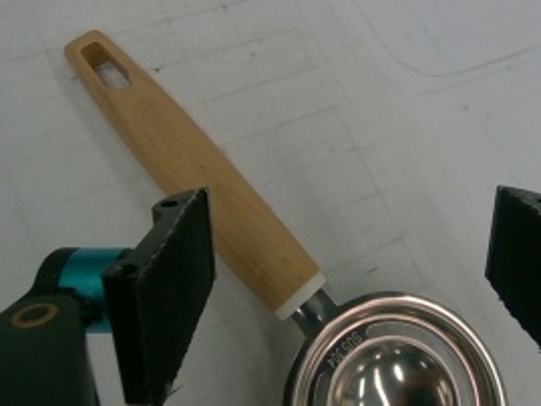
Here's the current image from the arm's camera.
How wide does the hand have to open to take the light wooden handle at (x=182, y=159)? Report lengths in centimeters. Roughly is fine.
Around 2 cm.
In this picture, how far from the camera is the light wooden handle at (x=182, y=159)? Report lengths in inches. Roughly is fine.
Around 5 in.
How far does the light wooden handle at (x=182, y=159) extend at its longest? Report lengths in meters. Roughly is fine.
Around 0.12 m.
